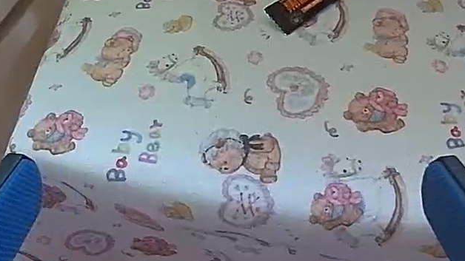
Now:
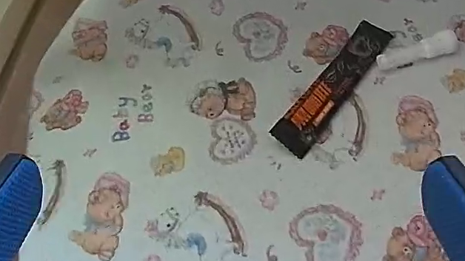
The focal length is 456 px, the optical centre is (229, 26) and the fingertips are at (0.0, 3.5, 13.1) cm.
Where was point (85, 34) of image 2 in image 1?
out of view
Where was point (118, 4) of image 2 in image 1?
out of view
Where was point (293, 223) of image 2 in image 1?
[271, 76]
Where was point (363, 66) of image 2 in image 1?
out of view
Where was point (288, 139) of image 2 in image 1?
[279, 18]
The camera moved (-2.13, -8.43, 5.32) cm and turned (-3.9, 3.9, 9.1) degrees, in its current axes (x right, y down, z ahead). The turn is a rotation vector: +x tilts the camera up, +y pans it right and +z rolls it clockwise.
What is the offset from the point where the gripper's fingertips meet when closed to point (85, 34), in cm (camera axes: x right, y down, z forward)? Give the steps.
Same point in image 1: out of view, so can't triangulate
Depth ≈ 26.9 cm
Right of the camera ≈ -8.8 cm
Down from the camera ≈ 0.5 cm
Offset = (right, down, depth) − fingertips = (-8.8, 0.5, 26.9) − (0.0, 3.5, 13.1) = (-8.8, -3.0, 13.8) cm
Between the fingers? no
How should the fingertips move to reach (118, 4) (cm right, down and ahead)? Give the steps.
Same point in image 1: out of view, so can't triangulate
Depth ≈ 25.8 cm
Right of the camera = (x − centre x) × depth / focal length = (118 − 229) × 25.8 / 456 = -6.3 cm
Down from the camera = (y − centre y) × depth / focal length = (4 − 26) × 25.8 / 456 = -1.2 cm
Offset = (right, down, depth) − fingertips = (-6.3, -1.2, 25.8) − (0.0, 3.5, 13.1) = (-6.3, -4.7, 12.7) cm
Between the fingers? no
